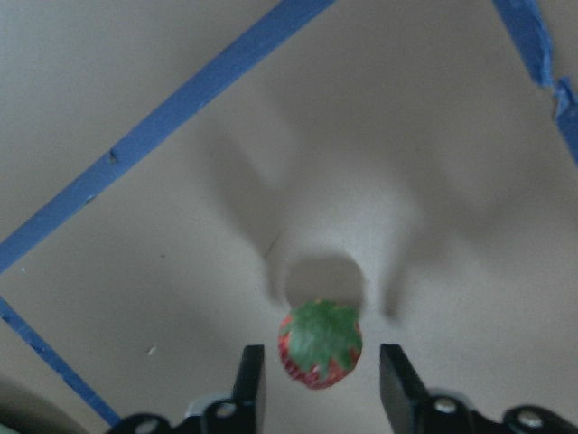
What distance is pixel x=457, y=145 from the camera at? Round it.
14 centimeters
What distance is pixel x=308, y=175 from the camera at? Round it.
15 centimeters
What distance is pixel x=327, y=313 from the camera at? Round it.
17 centimeters
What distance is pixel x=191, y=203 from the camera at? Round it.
16 centimeters
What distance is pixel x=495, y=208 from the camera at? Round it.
15 centimeters
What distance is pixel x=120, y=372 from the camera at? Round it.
20 centimeters
